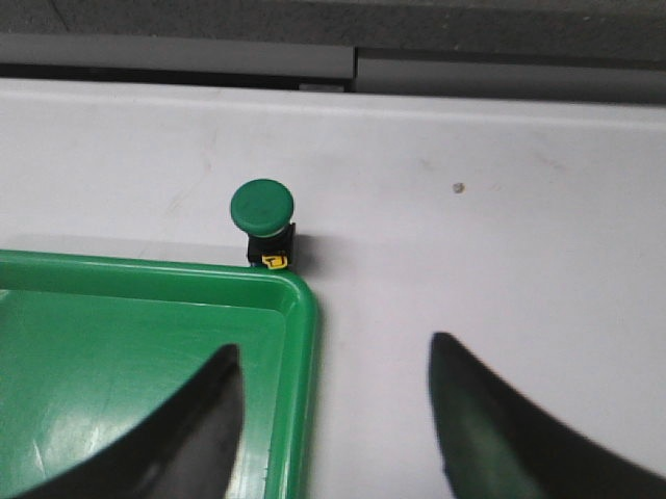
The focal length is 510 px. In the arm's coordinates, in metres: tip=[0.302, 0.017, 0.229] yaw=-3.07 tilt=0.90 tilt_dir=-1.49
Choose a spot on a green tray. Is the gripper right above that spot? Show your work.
Green tray: at (105, 335)
Spot straight below the gripper: (348, 482)
Gap right in the picture ≈ -0.160 m
Gap up in the picture ≈ 0.092 m
Picture right, in the arm's axes = (cos(yaw), sin(yaw)) = (cos(-3.07), sin(-3.07)) = (-0.997, -0.072)
Picture up, in the arm's axes = (-sin(yaw), cos(yaw)) = (0.072, -0.997)
Move = gap right · picture right + gap up · picture up = -0.160 · (-0.997, -0.072) + 0.092 · (0.072, -0.997) = (0.166, -0.080) m
New position = tip + move = (0.302, 0.017) + (0.166, -0.080) = (0.468, -0.063) m
Length of the move = √(0.166² + (-0.080)²) = 0.184 m
Lined up (within 0.02 m)? 0.184 ≥ 0.02, so no
